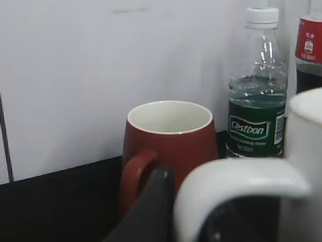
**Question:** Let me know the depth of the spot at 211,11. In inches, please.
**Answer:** It's about 9.5 in away.

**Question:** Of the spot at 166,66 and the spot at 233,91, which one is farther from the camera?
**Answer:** The more distant is the spot at 166,66.

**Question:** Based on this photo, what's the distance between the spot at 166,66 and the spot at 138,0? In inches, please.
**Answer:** Close to 1.8 in.

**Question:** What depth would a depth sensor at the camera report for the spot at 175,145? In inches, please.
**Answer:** Around 6.6 in.

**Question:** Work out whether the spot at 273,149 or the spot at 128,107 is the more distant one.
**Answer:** The spot at 128,107 sits farther back.

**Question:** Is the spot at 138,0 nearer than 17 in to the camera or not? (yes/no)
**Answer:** yes

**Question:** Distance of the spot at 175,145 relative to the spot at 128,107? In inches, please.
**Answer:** Estimated: 3.2 in.

